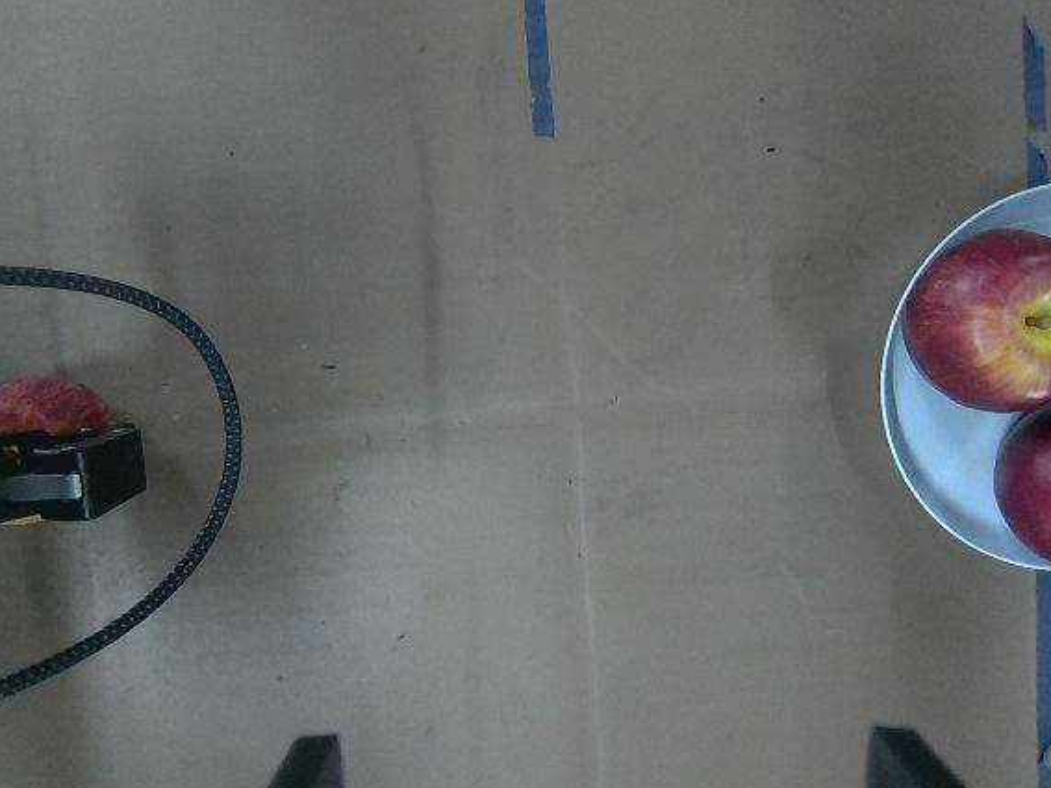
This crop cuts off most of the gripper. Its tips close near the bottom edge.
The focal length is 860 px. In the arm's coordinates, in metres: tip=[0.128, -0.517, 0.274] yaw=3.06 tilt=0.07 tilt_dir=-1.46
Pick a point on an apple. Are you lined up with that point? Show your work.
Apple: pixel (1007, 316)
Spot straight below the gripper: (569, 535)
Offset right in the image: about 0.179 m
Offset up in the image: about 0.097 m
Image right, in the arm's axes = (cos(yaw), sin(yaw)) = (cos(3.06), sin(3.06)) = (-0.997, 0.082)
Image up, in the arm's axes = (-sin(yaw), cos(yaw)) = (-0.082, -0.997)
Move = offset right * image right + offset up * image up = 0.179 * (-0.997, 0.082) + 0.097 * (-0.082, -0.997) = (-0.186, -0.082) m
New position = tip + move = (0.128, -0.517) + (-0.186, -0.082) = (-0.058, -0.599) m
Distance to move = sqrt((-0.186)^2 + (-0.082)^2) = 0.203 m
Lined up (within 0.02 m)? 0.203 >= 0.02, so no
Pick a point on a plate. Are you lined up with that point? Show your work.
Plate: pixel (946, 442)
Spot straight below the gripper: (569, 535)
Offset right in the image: about 0.182 m
Offset up in the image: about 0.043 m
Image right, in the arm's axes = (cos(yaw), sin(yaw)) = (cos(3.06), sin(3.06)) = (-0.997, 0.082)
Image up, in the arm's axes = (-sin(yaw), cos(yaw)) = (-0.082, -0.997)
Move = offset right * image right + offset up * image up = 0.182 * (-0.997, 0.082) + 0.043 * (-0.082, -0.997) = (-0.185, -0.028) m
New position = tip + move = (0.128, -0.517) + (-0.185, -0.028) = (-0.057, -0.545) m
Distance to move = sqrt((-0.185)^2 + (-0.028)^2) = 0.187 m
Lined up (within 0.02 m)? 0.187 >= 0.02, so no
